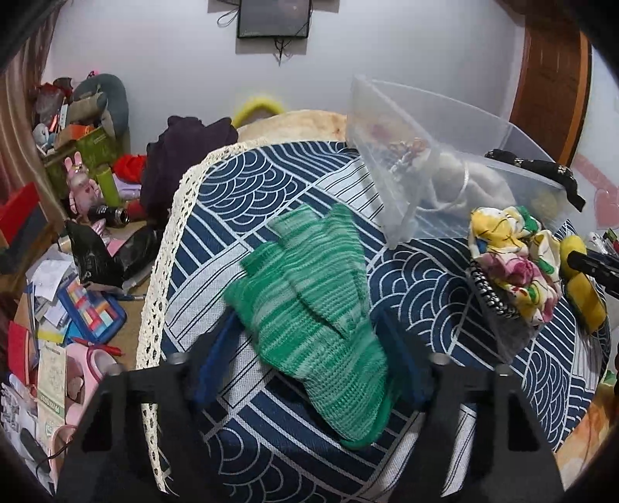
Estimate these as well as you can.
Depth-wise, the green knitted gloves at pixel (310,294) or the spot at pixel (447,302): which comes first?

The green knitted gloves at pixel (310,294).

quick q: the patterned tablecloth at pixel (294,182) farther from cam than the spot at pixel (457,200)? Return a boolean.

True

